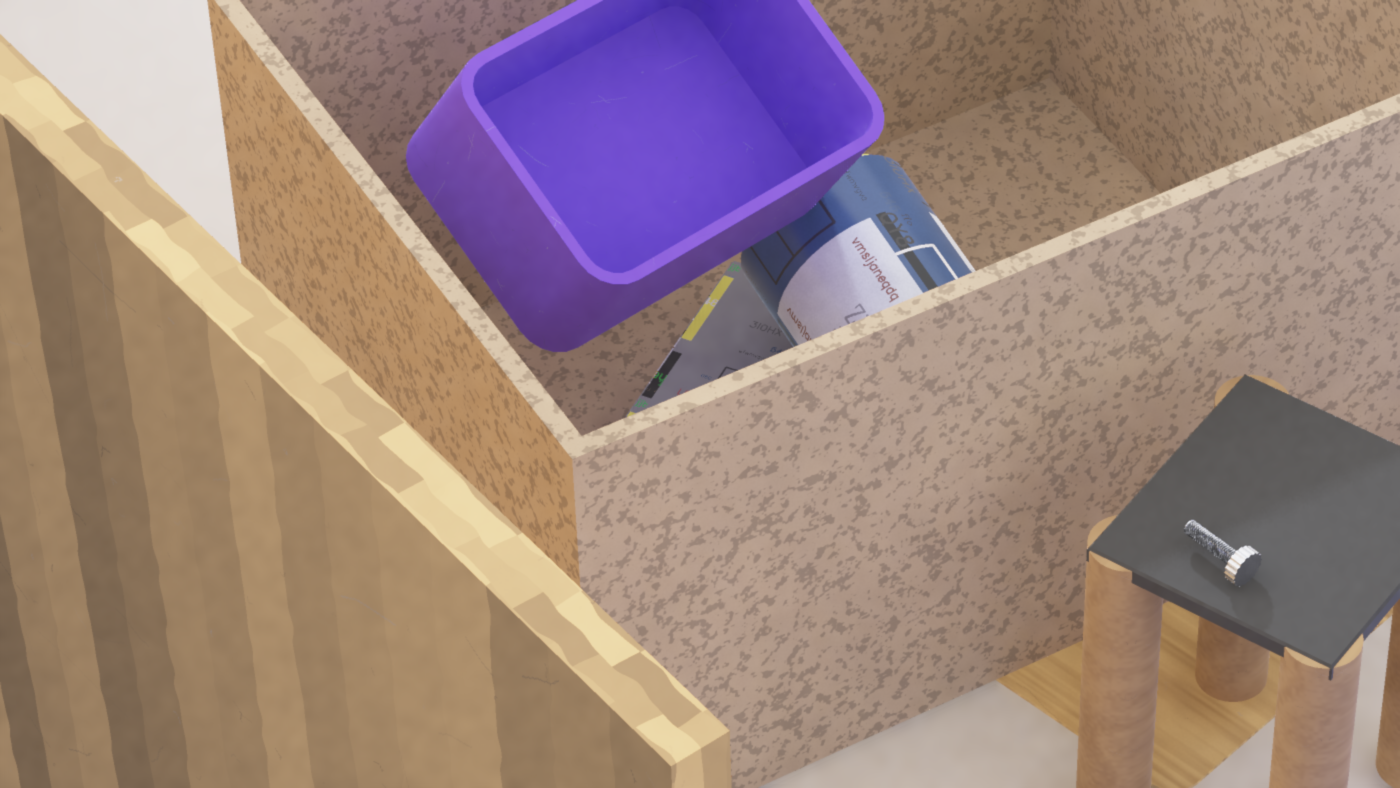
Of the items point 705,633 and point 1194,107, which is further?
point 1194,107

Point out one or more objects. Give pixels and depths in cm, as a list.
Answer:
- bin (637,150): 187.6 cm

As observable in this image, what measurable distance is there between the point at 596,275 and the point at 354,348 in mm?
125

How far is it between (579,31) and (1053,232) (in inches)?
11.65

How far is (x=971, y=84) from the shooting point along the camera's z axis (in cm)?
210.0

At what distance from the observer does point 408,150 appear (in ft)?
6.02

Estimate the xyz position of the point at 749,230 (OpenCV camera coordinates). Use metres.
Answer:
(0.019, -0.064, 1.843)

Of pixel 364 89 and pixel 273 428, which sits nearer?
pixel 273 428

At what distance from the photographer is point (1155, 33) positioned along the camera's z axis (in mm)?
2015

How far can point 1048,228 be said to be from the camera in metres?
2.05

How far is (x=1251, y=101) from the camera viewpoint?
1.96m

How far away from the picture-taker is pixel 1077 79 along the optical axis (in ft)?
6.89

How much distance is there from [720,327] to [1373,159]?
1.050ft

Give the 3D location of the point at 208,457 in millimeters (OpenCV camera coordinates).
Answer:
(-151, 20, 1455)

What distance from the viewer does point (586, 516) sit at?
1.68m

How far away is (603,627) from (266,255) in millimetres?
634

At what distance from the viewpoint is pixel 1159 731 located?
185.2cm
